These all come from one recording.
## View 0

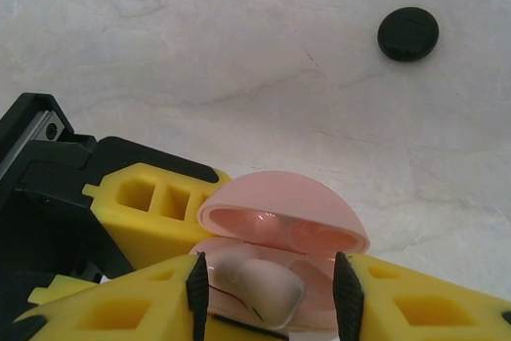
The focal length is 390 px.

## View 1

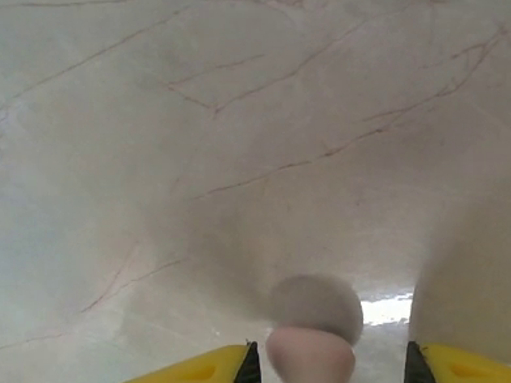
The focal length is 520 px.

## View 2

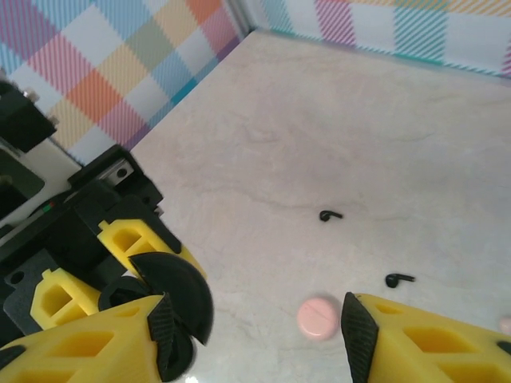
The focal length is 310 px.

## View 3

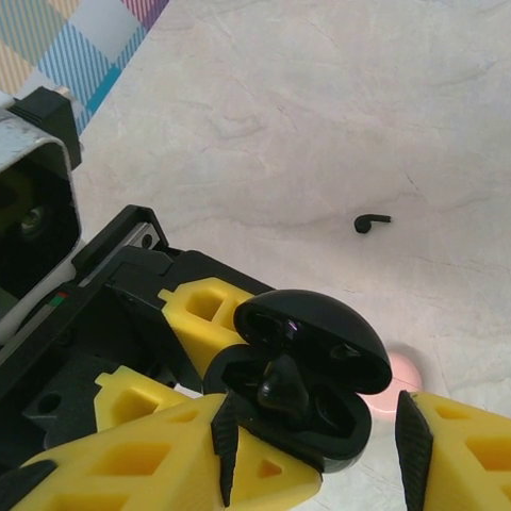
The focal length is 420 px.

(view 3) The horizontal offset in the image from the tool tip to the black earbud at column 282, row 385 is 0.9 cm left.
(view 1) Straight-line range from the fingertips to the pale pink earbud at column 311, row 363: 0.4 cm.
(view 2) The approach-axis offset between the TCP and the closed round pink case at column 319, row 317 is 19.8 cm.
